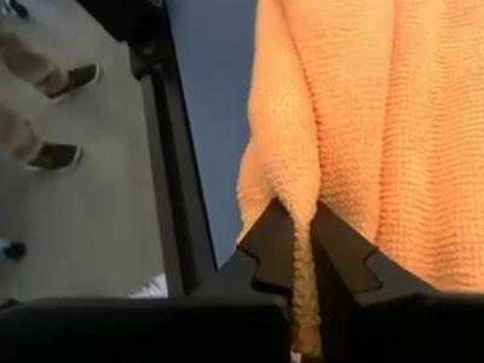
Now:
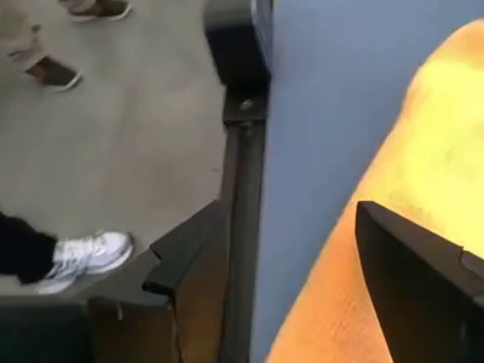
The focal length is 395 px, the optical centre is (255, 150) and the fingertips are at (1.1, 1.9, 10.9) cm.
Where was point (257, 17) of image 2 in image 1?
out of view
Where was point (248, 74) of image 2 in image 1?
[135, 17]
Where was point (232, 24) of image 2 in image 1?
out of view
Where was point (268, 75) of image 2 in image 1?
[159, 12]
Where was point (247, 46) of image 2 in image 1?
out of view
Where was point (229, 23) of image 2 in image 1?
out of view
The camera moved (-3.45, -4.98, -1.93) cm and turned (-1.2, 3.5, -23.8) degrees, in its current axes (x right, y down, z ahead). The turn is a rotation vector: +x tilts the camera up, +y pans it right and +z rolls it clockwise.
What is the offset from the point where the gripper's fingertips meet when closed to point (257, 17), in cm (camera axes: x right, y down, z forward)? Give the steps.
Same point in image 1: out of view, so can't triangulate
Depth by eye ≈ 18.5 cm
Right of the camera = (x - centre x) × depth / focal length = (257 - 255) × 18.5 / 395 = 0.1 cm
Down from the camera = (y - centre y) × depth / focal length = (17 - 150) × 18.5 / 395 = -6.2 cm
From the fingertips = (right, down, depth) - fingertips = (0.1, -6.2, 18.5) - (1.1, 1.9, 10.9) = (-1.0, -8.1, 7.6) cm
If I closed now, would that point be between the fingertips? no
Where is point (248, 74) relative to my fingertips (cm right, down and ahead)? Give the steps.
Same point in image 1: (135, 17)
Lens distortion: small
Corrected for the turn = (135, 17) rotated by (1.2, -3.5, 23.8) degrees = (175, -37)
Parallax in y = -37 - 74 = -111 px
Pixels from centre = -37 - 150 = -187 px
Depth = (focal length × move down - pixels from centre × move ahead) / parallax = (395 × (-4.98) - (-187) × (-1.93)) / (-111) = (-1967.1 - 360.91) / (-111) = -2328.01 / (-111) = 21.0 cm
Right of the camera = (x - centre x) × depth / focal length = (248 - 255) × 21.0 / 395 = -0.4 cm
Down from the camera = (y - centre y) × depth / focal length = (74 - 150) × 21.0 / 395 = -4.0 cm
From the fingertips = (right, down, depth) - fingertips = (-0.4, -4.0, 21.0) - (1.1, 1.9, 10.9) = (-1.5, -5.9, 10.1) cm
If I closed now, would that point be between the fingertips? no
